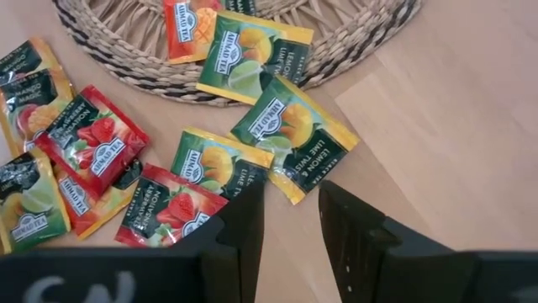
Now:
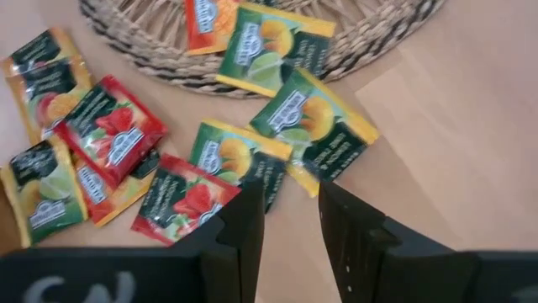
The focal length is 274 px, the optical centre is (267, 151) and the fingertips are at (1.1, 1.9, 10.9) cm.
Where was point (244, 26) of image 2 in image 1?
[223, 35]
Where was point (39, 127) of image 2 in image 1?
[21, 139]
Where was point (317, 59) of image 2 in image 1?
[296, 66]
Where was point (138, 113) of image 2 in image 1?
[119, 123]
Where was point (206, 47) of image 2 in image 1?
[186, 56]
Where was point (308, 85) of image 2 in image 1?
[287, 92]
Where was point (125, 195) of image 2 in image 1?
[108, 206]
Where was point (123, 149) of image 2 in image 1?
[105, 160]
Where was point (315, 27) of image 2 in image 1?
[294, 34]
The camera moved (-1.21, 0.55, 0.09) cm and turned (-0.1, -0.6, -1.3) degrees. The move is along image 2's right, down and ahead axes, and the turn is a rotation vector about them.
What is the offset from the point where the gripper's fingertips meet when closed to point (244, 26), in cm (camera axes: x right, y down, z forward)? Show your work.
In image 1: (223, 35)
Lens distortion: small
Without the rotation = (223, 35) rotated by (0.1, 0.6, 1.3) degrees = (229, 34)
Parallax in x = 229 − 244 = -15 px
Pixels from centre = 229 − 267 = -38 px
Depth = (focal length × move right − pixels from centre × move ahead) / parallax = (274 × (-1.21) − (-38) × 0.09) / (-15) = (-331.54 − (-3.42)) / (-15) = -328.12 / (-15) = 21.9 cm
Right of the camera = (x − centre x) × depth / focal length = (244 − 267) × 21.9 / 274 = -1.8 cm
Down from the camera = (y − centre y) × depth / focal length = (26 − 151) × 21.9 / 274 = -10.0 cm
From the fingertips = (right, down, depth) − fingertips = (-1.8, -10.0, 21.9) − (1.1, 1.9, 10.9) = (-2.9, -11.9, 11.0) cm
Between the fingers? no
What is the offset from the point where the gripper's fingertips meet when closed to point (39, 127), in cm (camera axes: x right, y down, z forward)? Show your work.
In image 1: (21, 139)
Lens distortion: small
Without the rotation = (21, 139) rotated by (0.1, 0.6, 1.3) degrees = (26, 133)
Parallax in x = 26 − 39 = -13 px
Pixels from centre = 26 − 267 = -241 px
Depth = (focal length × move right − pixels from centre × move ahead) / parallax = (274 × (-1.21) − (-241) × 0.09) / (-13) = (-331.54 − (-21.69)) / (-13) = -309.85 / (-13) = 23.8 cm
Right of the camera ≈ -20.1 cm
Down from the camera ≈ -2.1 cm
From the fingertips = (right, down, depth) − fingertips = (-20.1, -2.1, 23.8) − (1.1, 1.9, 10.9) = (-21.2, -4.0, 12.9) cm
Between the fingers? no
